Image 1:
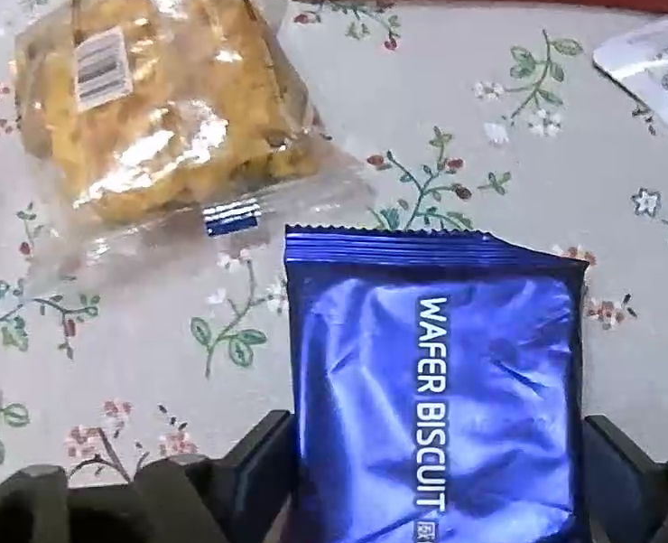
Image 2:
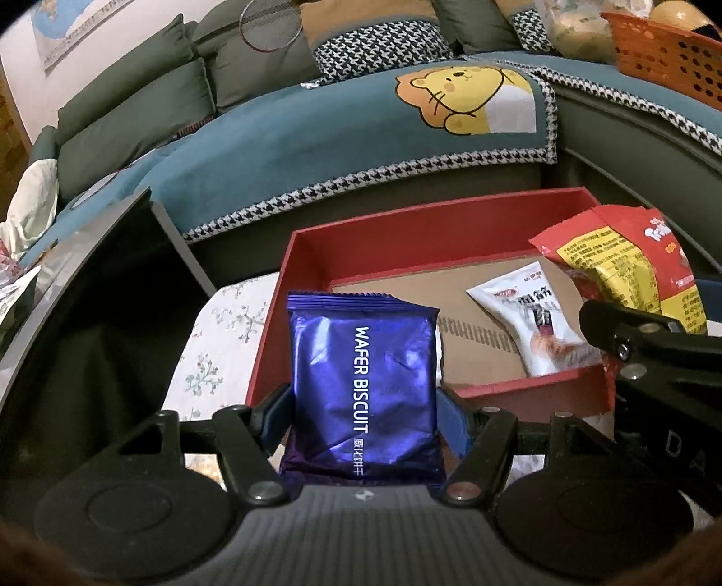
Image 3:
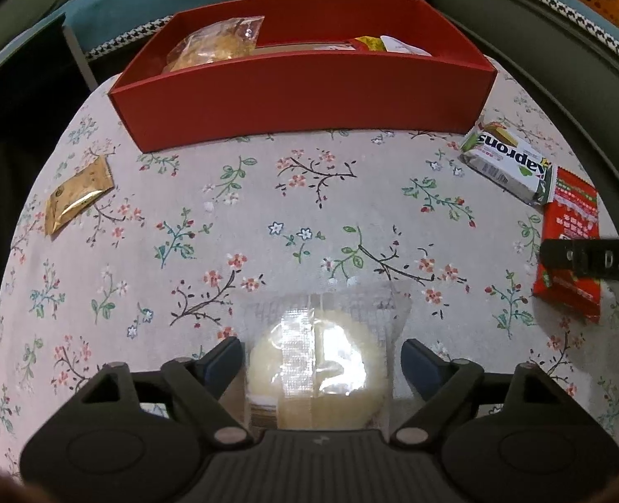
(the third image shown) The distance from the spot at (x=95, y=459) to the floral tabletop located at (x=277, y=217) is sixteen centimetres.
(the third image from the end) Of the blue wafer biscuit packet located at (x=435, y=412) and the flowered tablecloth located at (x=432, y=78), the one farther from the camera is the flowered tablecloth.
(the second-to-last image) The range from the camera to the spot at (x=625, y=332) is eight centimetres.
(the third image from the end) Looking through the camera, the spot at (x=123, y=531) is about nine centimetres away.
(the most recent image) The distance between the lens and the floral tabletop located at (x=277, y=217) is nineteen centimetres.
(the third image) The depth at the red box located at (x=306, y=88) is nineteen centimetres.
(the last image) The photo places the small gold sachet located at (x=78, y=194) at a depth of twenty centimetres.
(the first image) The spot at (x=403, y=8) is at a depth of twenty-two centimetres.
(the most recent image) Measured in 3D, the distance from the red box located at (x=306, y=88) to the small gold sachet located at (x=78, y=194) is twenty centimetres.
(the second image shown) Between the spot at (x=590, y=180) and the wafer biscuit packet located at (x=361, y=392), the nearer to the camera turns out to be the wafer biscuit packet located at (x=361, y=392).
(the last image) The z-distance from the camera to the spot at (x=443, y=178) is twenty centimetres.
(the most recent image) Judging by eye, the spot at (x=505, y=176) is nineteen centimetres from the camera.
